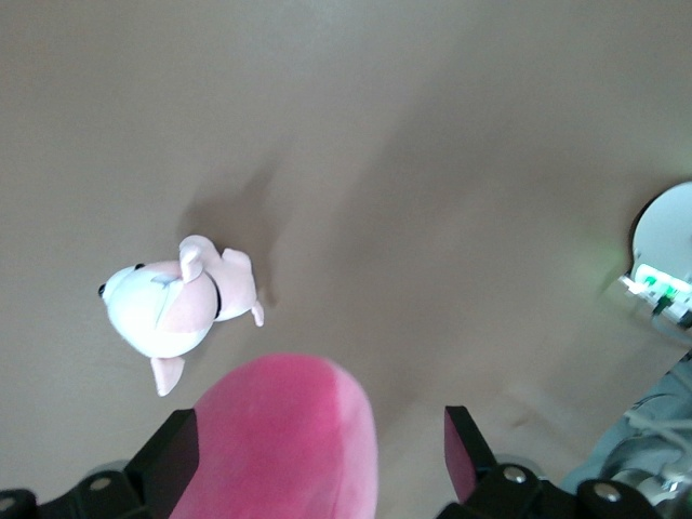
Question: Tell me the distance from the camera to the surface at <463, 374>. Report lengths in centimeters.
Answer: 67.3 centimetres

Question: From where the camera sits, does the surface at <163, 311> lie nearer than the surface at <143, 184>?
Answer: Yes

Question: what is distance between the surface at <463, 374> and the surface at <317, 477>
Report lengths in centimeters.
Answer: 50.0 centimetres

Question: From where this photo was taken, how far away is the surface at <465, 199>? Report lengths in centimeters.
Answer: 57.5 centimetres

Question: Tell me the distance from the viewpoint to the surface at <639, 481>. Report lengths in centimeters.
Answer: 117.6 centimetres

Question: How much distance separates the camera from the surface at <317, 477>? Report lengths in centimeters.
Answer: 22.0 centimetres

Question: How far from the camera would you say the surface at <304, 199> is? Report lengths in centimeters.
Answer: 55.5 centimetres

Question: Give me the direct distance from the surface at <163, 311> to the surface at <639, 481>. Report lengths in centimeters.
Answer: 138.9 centimetres

